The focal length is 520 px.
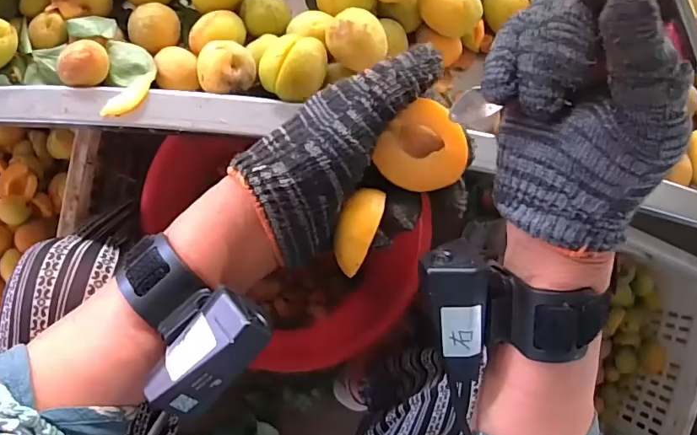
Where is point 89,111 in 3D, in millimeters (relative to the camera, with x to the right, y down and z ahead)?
(-166, -74, 306)

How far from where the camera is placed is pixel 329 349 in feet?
1.78

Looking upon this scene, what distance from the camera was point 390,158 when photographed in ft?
0.90

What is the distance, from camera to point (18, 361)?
9.18 inches

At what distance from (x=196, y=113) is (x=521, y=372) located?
250 millimetres

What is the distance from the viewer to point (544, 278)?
0.760 ft

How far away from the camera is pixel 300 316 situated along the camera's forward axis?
0.61 meters

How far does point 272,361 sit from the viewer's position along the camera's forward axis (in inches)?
20.31

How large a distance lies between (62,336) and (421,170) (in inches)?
8.39

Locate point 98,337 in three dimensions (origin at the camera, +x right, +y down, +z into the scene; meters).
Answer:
(-0.128, 0.063, 0.242)

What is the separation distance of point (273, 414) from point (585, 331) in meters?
0.62

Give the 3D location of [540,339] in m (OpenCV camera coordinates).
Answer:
(0.096, 0.055, 0.237)

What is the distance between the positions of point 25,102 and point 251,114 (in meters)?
0.16

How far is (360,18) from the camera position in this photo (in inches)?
12.66

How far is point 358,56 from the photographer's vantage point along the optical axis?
324 mm

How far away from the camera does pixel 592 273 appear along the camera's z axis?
218 mm
